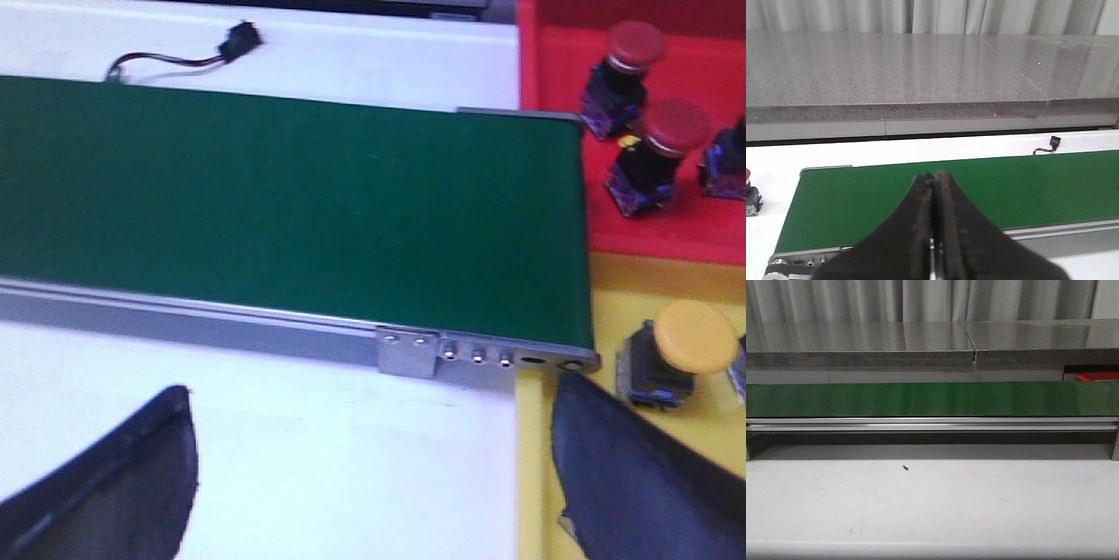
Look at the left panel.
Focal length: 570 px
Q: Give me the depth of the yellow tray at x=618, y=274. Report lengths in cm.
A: 36.6
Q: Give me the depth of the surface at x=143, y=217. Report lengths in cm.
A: 33.1
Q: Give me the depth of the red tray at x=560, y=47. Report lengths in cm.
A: 48.7
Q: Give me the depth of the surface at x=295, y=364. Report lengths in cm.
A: 36.1
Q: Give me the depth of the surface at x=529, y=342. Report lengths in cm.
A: 28.8
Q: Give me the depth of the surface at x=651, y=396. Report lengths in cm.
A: 31.7
